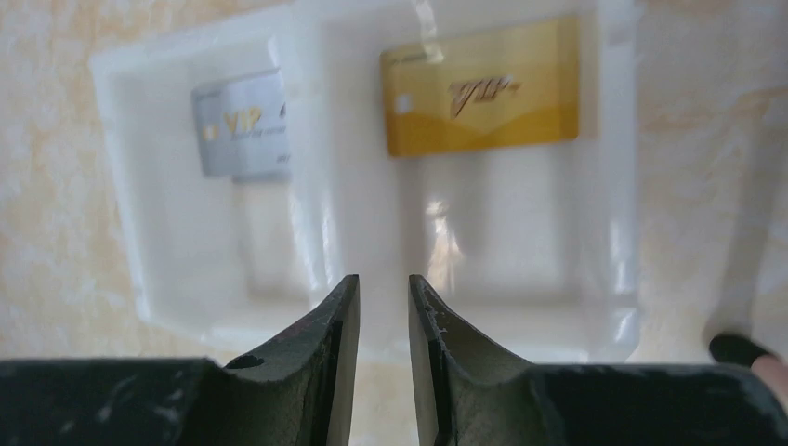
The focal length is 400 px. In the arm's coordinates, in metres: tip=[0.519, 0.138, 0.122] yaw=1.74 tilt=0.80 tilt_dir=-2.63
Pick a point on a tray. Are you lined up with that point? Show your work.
Tray: at (520, 232)
Spot straight below the gripper: (438, 241)
Error right in the image ≈ 0.047 m
Error up in the image ≈ 0.008 m
Image right, in the arm's axes = (cos(yaw), sin(yaw)) = (cos(1.74), sin(1.74)) = (-0.168, 0.986)
Image up, in the arm's axes = (-sin(yaw), cos(yaw)) = (-0.986, -0.168)
Move = error right × image right + error up × image up = 0.047 × (-0.168, 0.986) + 0.008 × (-0.986, -0.168) = (-0.016, 0.045) m
New position = tip + move = (0.519, 0.138) + (-0.016, 0.045) = (0.503, 0.183) m
Length of the move = √((-0.016)² + 0.045²) = 0.048 m
Lined up (within 0.02 m)? 0.048 ≥ 0.02, so no
